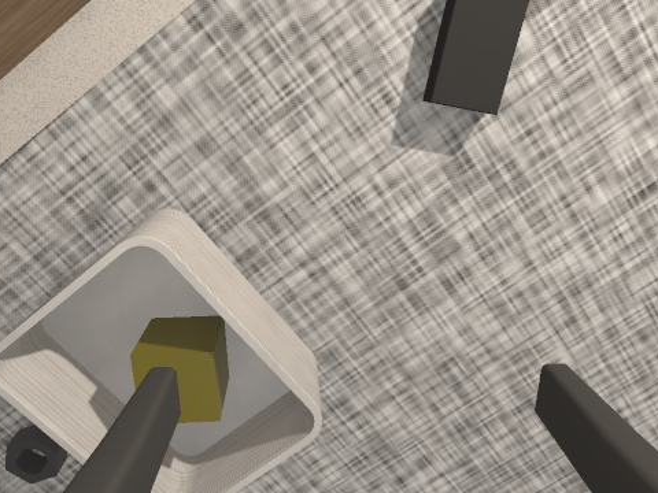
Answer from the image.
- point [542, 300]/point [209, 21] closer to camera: Point [209, 21]
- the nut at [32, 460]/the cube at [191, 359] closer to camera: The cube
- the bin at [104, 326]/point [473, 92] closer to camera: Point [473, 92]
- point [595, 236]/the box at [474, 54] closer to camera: The box at [474, 54]
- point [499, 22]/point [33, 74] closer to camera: Point [499, 22]
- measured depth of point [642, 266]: 391 mm
